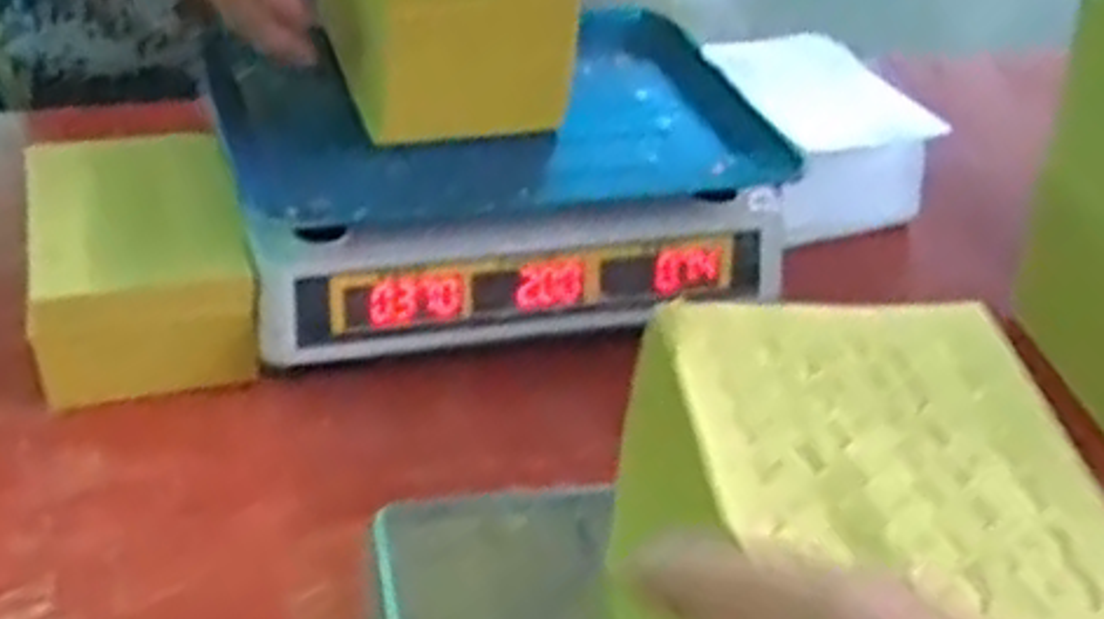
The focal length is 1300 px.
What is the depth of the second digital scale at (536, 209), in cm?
83.1
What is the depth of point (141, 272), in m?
0.72
